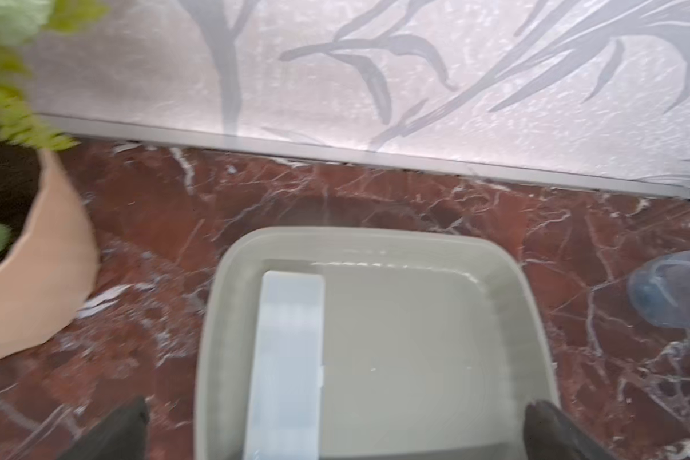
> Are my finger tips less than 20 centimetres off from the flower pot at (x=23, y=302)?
no
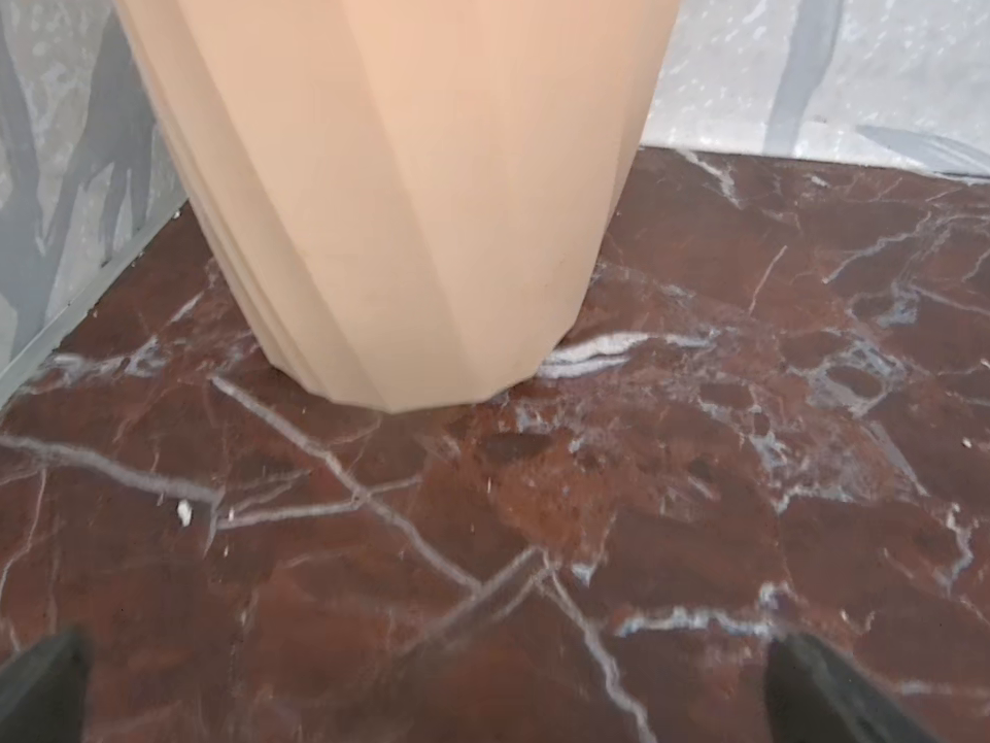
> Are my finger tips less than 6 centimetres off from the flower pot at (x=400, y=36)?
no
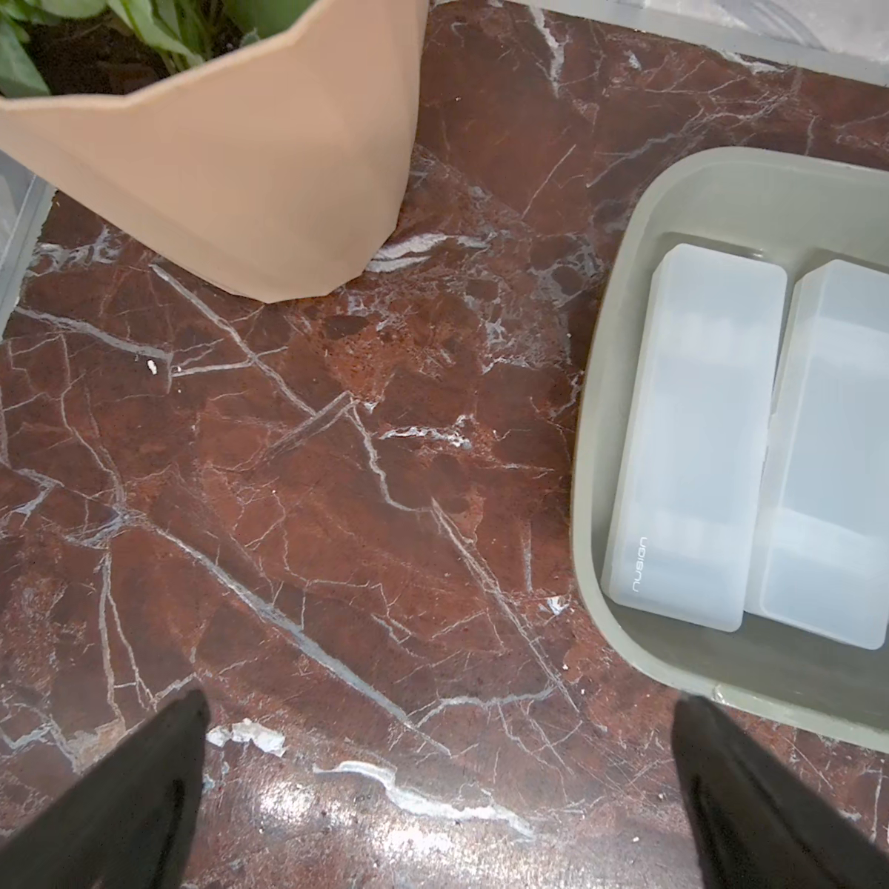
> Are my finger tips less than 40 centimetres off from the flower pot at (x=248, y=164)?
yes
